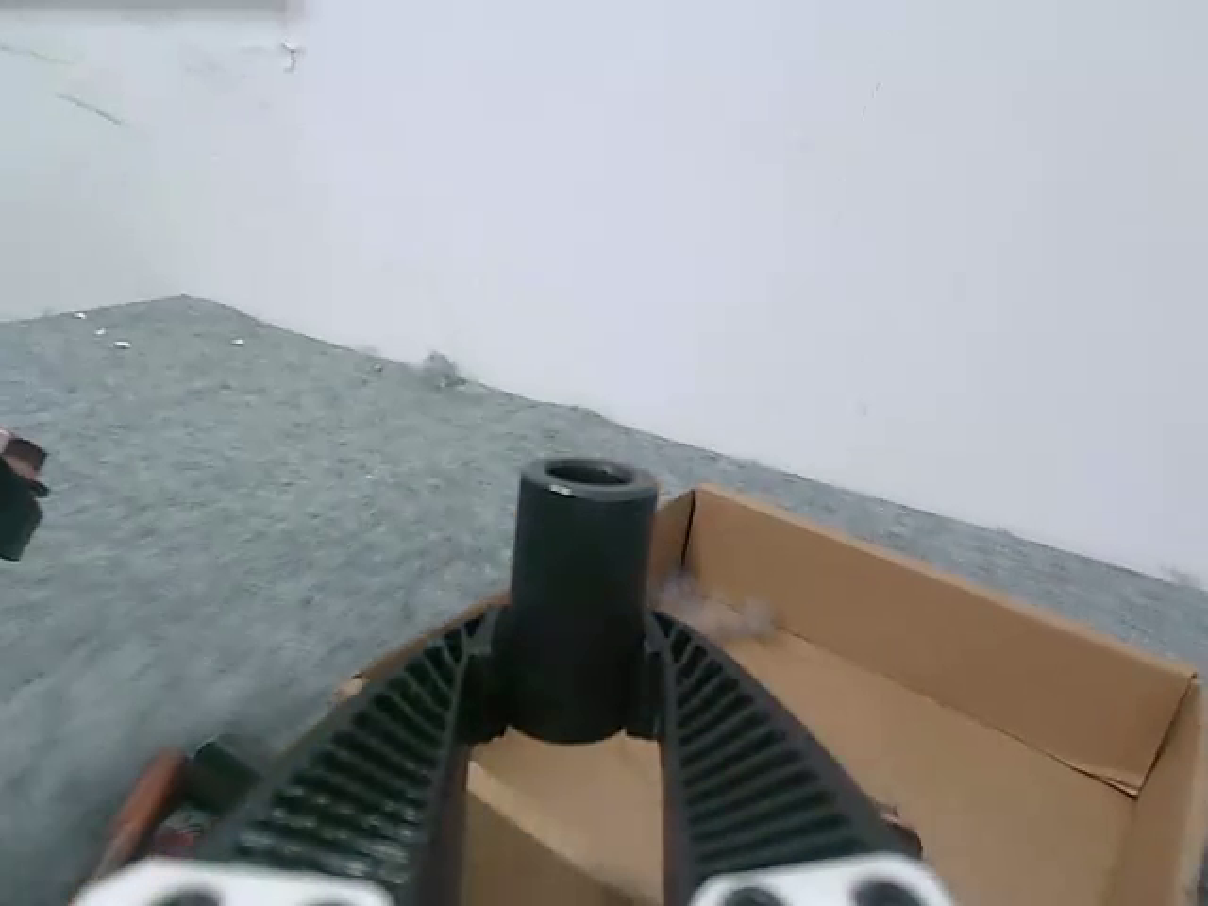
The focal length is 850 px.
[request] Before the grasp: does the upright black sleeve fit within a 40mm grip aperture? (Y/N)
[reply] Y.
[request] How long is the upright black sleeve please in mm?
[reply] About 39mm.
